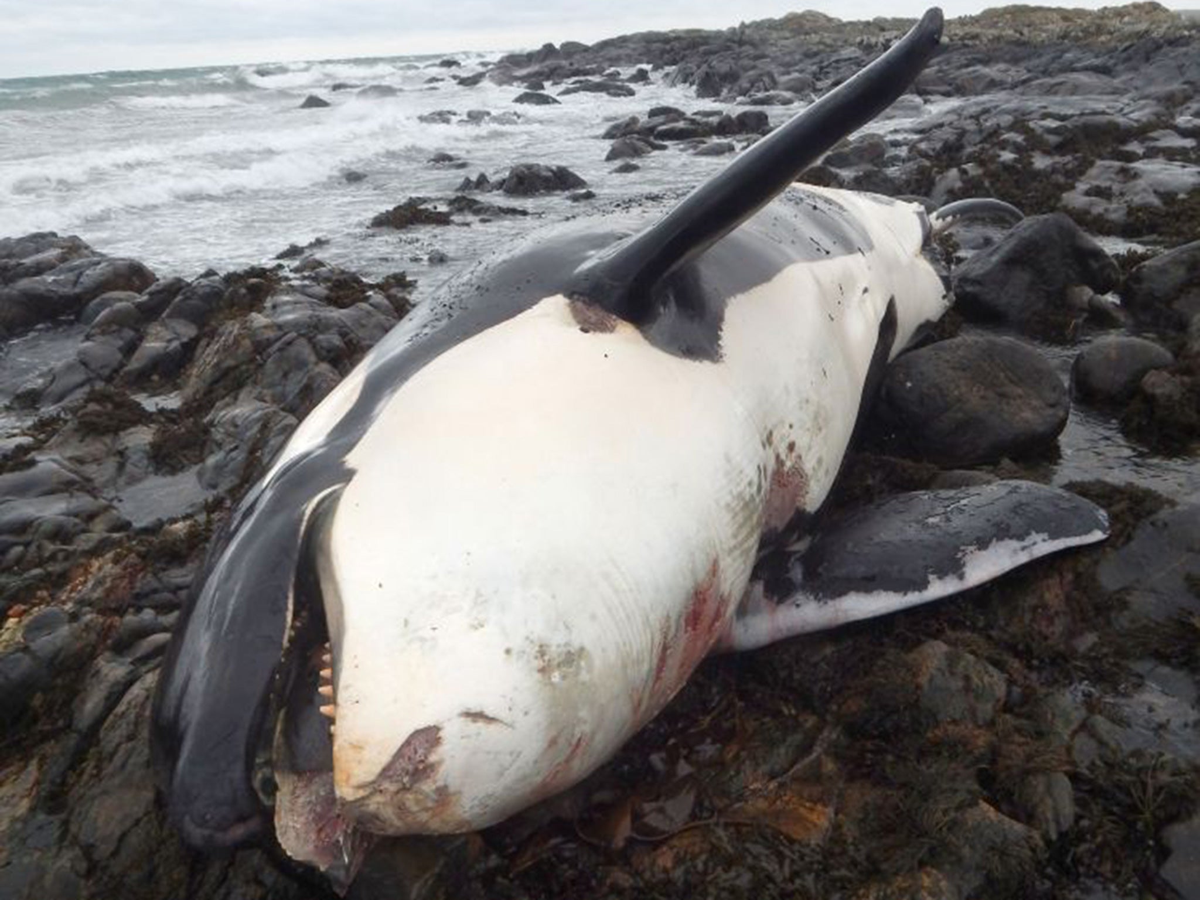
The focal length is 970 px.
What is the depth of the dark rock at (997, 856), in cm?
255.3
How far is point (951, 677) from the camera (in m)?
3.062
